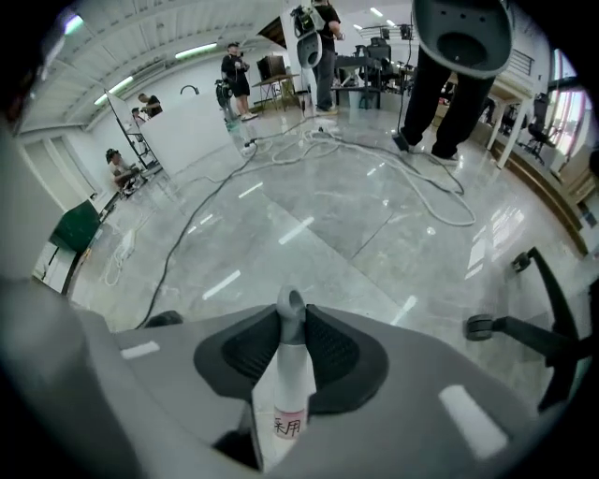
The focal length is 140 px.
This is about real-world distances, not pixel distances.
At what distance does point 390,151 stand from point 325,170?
1.437 feet

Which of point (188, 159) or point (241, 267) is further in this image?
point (188, 159)

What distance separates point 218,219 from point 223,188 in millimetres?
223

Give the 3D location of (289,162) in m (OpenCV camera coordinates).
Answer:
(-0.033, -0.364, 0.648)

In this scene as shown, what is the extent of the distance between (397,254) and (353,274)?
4.87 inches

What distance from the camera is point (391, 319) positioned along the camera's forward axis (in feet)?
0.72

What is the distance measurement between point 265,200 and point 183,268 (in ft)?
1.16

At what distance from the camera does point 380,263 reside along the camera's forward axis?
29.2 centimetres

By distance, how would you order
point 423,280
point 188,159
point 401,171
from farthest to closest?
point 188,159 > point 401,171 > point 423,280

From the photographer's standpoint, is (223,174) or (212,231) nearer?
(212,231)

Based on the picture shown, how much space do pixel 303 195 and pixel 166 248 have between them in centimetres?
56.8

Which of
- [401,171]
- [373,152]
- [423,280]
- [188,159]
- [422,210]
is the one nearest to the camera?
[423,280]

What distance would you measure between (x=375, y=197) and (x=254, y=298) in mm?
456

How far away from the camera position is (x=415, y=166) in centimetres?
50.3

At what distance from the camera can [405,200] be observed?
0.39 meters

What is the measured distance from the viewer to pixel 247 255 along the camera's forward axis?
1.187ft

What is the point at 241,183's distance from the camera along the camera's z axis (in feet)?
1.97

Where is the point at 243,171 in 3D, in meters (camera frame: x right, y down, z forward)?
(-0.275, -0.339, 0.679)

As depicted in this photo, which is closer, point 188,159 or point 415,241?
point 415,241

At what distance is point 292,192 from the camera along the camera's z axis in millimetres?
494

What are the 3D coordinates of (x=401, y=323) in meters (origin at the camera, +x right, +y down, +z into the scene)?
(0.203, 0.169, 0.211)

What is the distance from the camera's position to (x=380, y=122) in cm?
105.4

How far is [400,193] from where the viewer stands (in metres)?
0.41
